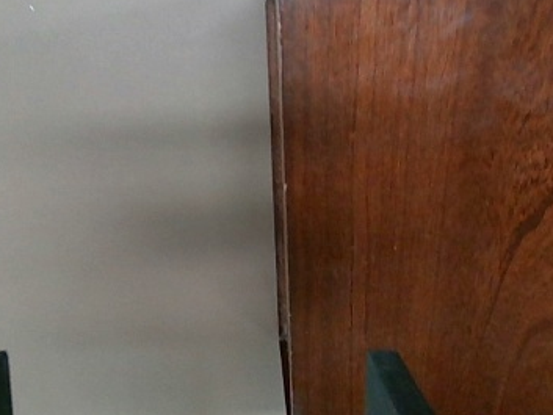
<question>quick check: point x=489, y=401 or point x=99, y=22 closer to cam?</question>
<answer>point x=489, y=401</answer>
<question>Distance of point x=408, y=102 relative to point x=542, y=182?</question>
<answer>8.8 centimetres</answer>
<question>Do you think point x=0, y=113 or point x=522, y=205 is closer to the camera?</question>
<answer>point x=522, y=205</answer>
